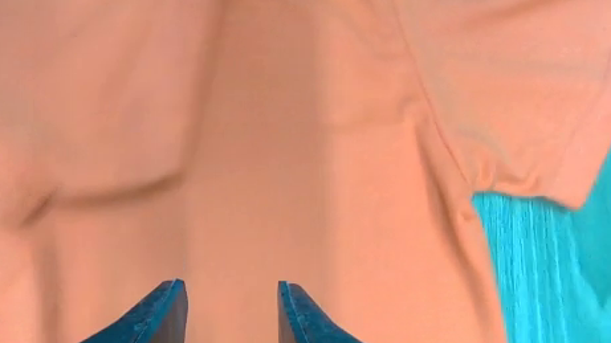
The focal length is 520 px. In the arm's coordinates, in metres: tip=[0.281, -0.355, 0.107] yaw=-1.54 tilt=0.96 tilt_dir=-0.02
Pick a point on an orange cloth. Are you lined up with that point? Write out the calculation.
Orange cloth: at (85, 107)
Where the gripper would land if lowered straight down: (222, 284)
Offset right in the image ≈ -0.064 m
Offset up in the image ≈ 0.082 m
Image right, in the arm's axes = (cos(yaw), sin(yaw)) = (cos(-1.54), sin(-1.54)) = (0.031, -1.000)
Image up, in the arm's axes = (-sin(yaw), cos(yaw)) = (1.000, 0.031)
Move = offset right · image right + offset up · image up = -0.064 · (0.031, -1.000) + 0.082 · (1.000, 0.031) = (0.080, 0.067) m
Goal = tip + move = (0.281, -0.355) + (0.080, 0.067) = (0.361, -0.288) m
Length of the move = √(0.080² + 0.067²) = 0.104 m
Lined up (within 0.02 m)? 0.104 ≥ 0.02, so no
